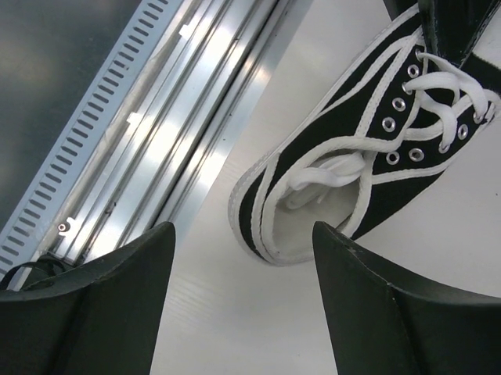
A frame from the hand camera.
**Looking at the image, is the black-and-white sneaker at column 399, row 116 situated on the gripper's left or right?**
That's right.

**Along the approach direction, how far is the black-and-white sneaker past the fingertips?**
Something like 6.4 cm.

